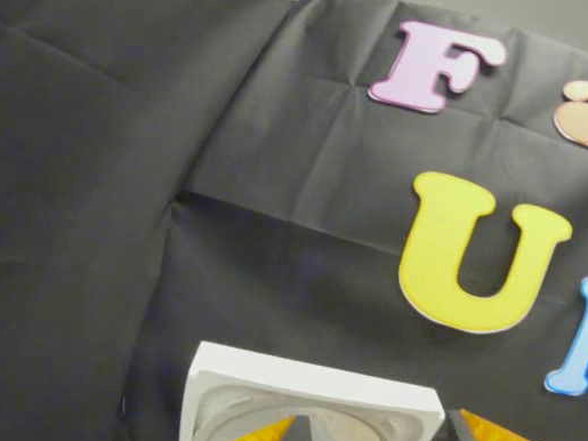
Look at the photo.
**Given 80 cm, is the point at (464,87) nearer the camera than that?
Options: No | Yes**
Yes

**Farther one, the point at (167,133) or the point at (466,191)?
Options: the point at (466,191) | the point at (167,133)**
the point at (167,133)

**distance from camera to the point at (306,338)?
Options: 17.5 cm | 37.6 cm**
37.6 cm

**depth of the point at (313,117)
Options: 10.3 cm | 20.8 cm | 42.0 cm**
42.0 cm

